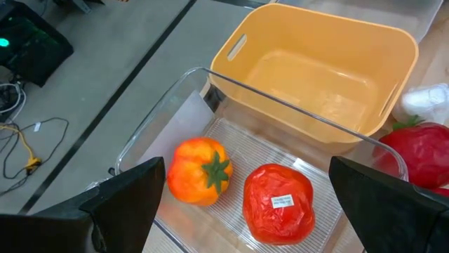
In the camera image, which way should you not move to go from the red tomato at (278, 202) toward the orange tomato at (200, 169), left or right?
right
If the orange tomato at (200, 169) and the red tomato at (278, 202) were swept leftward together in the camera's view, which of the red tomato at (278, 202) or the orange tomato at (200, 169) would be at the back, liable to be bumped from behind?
the red tomato
